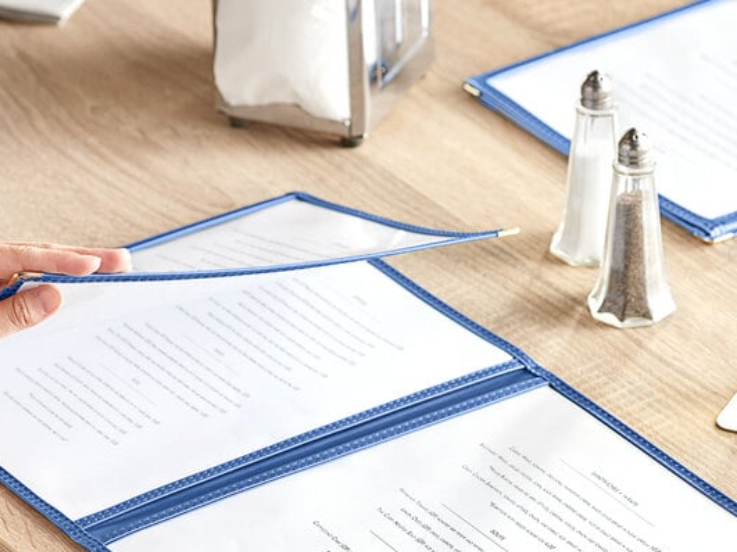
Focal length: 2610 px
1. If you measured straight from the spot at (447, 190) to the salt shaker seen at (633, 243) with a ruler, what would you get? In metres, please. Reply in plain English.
distance from the spot at (447, 190) to the salt shaker seen at (633, 243) is roughly 0.16 meters
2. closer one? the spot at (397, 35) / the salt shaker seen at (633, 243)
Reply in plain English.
Between the spot at (397, 35) and the salt shaker seen at (633, 243), the one more in the foreground is the salt shaker seen at (633, 243).
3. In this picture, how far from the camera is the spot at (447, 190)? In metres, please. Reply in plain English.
The spot at (447, 190) is at a depth of 1.38 meters.
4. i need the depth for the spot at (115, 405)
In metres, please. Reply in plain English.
The distance between the camera and the spot at (115, 405) comes out to 1.24 meters.
